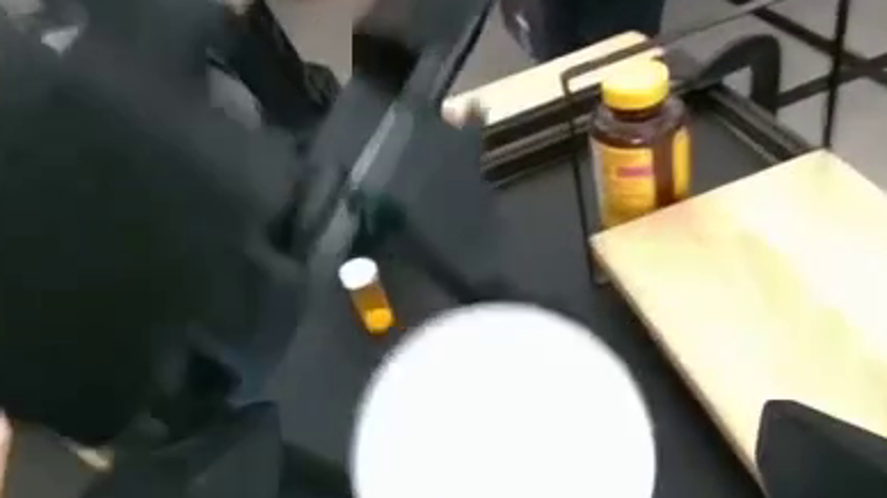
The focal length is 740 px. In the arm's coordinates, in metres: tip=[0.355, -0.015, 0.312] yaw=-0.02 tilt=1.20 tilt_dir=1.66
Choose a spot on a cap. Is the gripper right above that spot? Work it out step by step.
Cap: pixel (504, 458)
Where the gripper would land: (527, 457)
Gap right in the picture ≈ -0.004 m
Gap up in the picture ≈ 0.001 m
Picture right, in the arm's axes = (cos(yaw), sin(yaw)) = (cos(-0.02), sin(-0.02)) = (1.000, -0.020)
Picture up, in the arm's axes = (-sin(yaw), cos(yaw)) = (0.020, 1.000)
Move = gap right × picture right + gap up × picture up = -0.004 × (1.000, -0.020) + 0.001 × (0.020, 1.000) = (-0.004, 0.001) m
Goal = tip + move = (0.355, -0.015) + (-0.004, 0.001) = (0.351, -0.014) m
Length of the move = √((-0.004)² + 0.001²) = 0.004 m
Lined up (within 0.02 m)? 0.004 < 0.02, so yes
